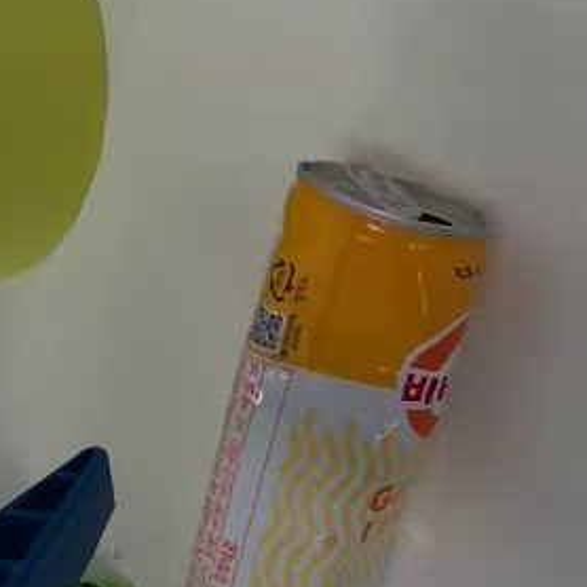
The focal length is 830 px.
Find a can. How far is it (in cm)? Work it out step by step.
Pixel: (334, 431)
Edge pixels: (231, 394), (425, 452)
Apparent size = √((425 - 231)² + (452 - 394)²) = 202 px
Actual size ≈ 5.2 cm
Depth = focal length · actual size / apparent size = 830 · 5.2 / 202 = 21.4 cm
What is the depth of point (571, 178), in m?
0.215
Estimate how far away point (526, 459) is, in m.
0.223
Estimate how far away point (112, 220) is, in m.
0.311
